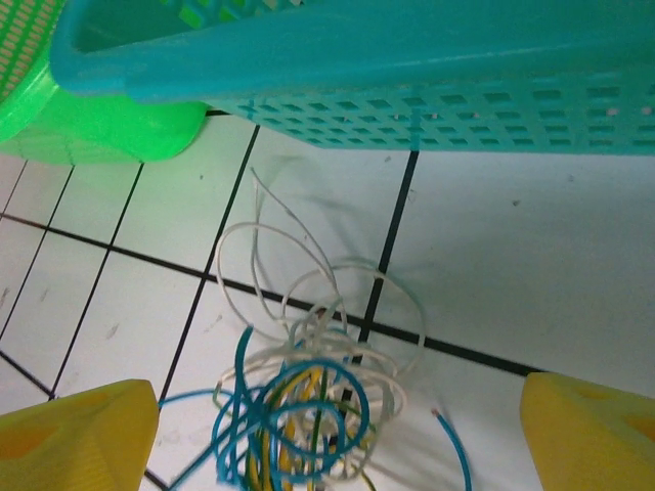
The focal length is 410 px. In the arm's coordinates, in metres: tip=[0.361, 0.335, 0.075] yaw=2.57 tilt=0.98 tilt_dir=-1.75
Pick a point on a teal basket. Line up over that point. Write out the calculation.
Teal basket: pixel (448, 76)
Going straight down, the gripper lands at: (422, 406)
Error right in the picture ≈ 0.042 m
Error up in the picture ≈ 0.040 m
Picture right, in the arm's axes = (cos(yaw), sin(yaw)) = (cos(2.57), sin(2.57)) = (-0.841, 0.541)
Picture up, in the arm's axes = (-sin(yaw), cos(yaw)) = (-0.541, -0.841)
Move = error right × picture right + error up × picture up = 0.042 × (-0.841, 0.541) + 0.040 × (-0.541, -0.841) = (-0.057, -0.011) m
Goal = tip + move = (0.361, 0.335) + (-0.057, -0.011) = (0.304, 0.324) m
Distance to move = √((-0.057)² + (-0.011)²) = 0.058 m
Already lined up (within 0.02 m)? 0.058 ≥ 0.02, so no
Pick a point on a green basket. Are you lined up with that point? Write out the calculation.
Green basket: pixel (51, 125)
Going straight down, the gripper lands at: (422, 406)
Error right in the picture ≈ -0.137 m
Error up in the picture ≈ 0.126 m
Picture right, in the arm's axes = (cos(yaw), sin(yaw)) = (cos(2.57), sin(2.57)) = (-0.841, 0.541)
Picture up, in the arm's axes = (-sin(yaw), cos(yaw)) = (-0.541, -0.841)
Move = error right × picture right + error up × picture up = -0.137 × (-0.841, 0.541) + 0.126 × (-0.541, -0.841) = (0.047, -0.180) m
Goal = tip + move = (0.361, 0.335) + (0.047, -0.180) = (0.408, 0.155) m
Distance to move = √(0.047² + (-0.180)²) = 0.186 m
Lined up (within 0.02 m)? 0.186 ≥ 0.02, so no
